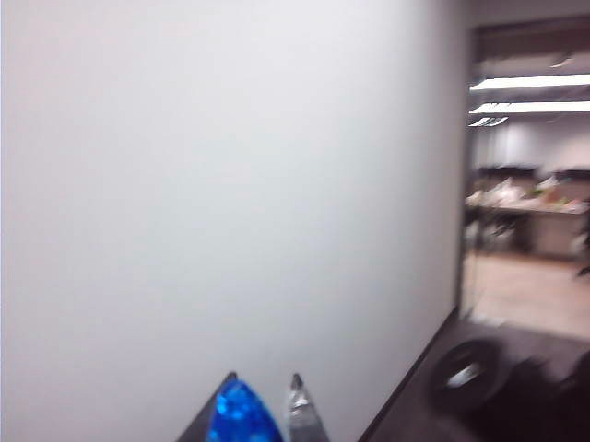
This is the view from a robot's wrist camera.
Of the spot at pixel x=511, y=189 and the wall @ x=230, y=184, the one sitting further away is the spot at pixel x=511, y=189.
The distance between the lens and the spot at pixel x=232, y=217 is 92 centimeters.
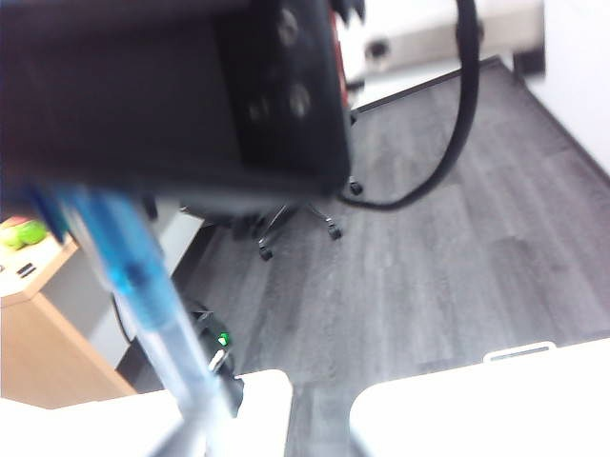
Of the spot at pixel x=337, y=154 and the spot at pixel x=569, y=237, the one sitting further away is the spot at pixel x=569, y=237.
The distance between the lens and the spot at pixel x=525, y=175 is 184 centimeters.
